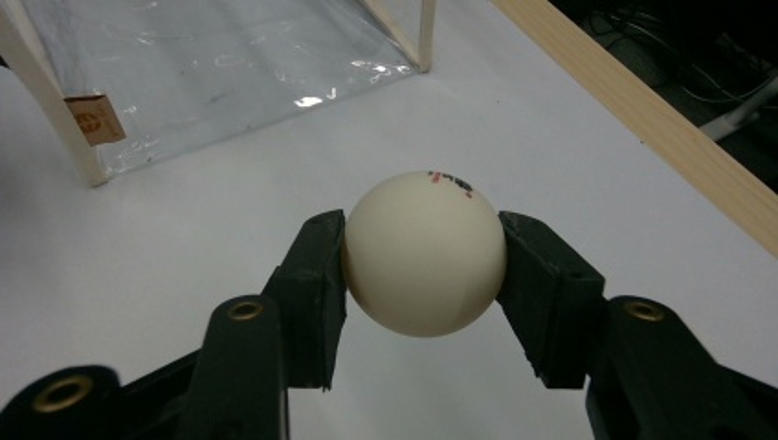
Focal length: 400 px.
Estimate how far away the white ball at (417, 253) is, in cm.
8.7
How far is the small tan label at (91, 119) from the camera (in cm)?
20.5
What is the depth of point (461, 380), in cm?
20.7
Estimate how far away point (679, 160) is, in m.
0.342
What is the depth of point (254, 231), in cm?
23.3
